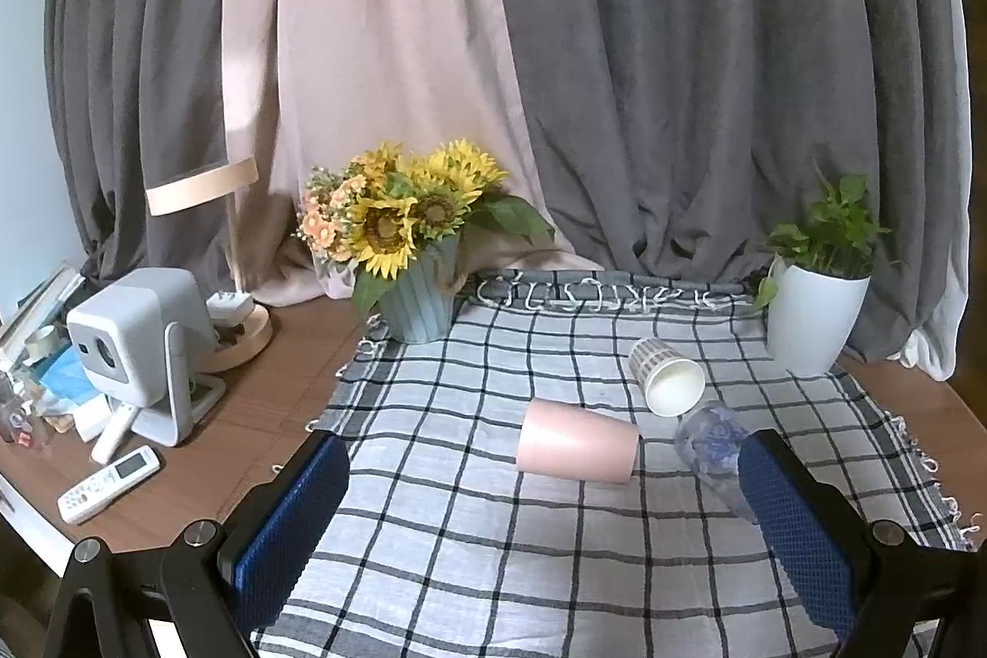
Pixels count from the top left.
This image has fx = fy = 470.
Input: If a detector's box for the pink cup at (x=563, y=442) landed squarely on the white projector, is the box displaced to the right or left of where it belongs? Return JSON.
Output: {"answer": "left"}
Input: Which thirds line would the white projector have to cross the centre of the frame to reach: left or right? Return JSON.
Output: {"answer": "right"}
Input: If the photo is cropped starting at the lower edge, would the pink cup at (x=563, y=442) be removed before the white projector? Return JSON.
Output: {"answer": "yes"}
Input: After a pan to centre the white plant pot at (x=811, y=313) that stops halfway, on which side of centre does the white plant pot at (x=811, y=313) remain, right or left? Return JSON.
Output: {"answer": "right"}
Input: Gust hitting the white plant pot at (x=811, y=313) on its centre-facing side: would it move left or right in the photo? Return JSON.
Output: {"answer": "right"}
